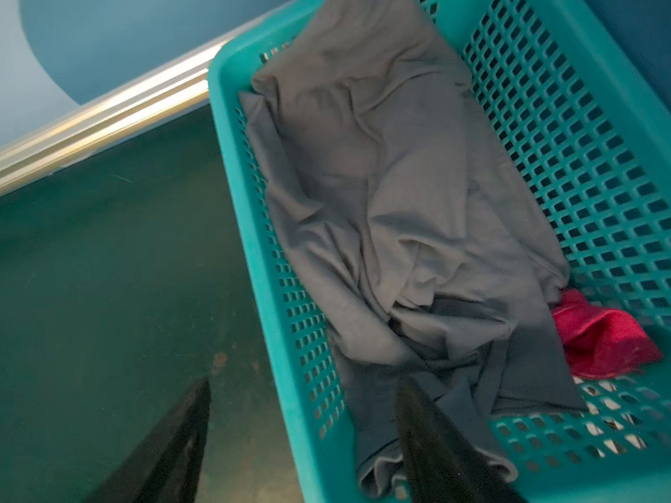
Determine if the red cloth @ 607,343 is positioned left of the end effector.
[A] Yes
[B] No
B
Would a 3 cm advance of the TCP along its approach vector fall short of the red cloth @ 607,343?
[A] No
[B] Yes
B
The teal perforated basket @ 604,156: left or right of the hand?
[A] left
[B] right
B
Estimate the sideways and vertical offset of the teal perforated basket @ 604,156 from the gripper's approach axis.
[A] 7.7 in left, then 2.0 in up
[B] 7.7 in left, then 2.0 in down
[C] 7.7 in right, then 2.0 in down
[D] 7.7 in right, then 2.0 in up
D
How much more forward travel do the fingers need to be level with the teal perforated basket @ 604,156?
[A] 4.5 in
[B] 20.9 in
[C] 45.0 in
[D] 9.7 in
A
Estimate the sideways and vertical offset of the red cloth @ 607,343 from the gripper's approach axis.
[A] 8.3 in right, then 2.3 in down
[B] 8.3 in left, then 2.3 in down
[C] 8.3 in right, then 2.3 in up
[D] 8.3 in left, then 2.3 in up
A
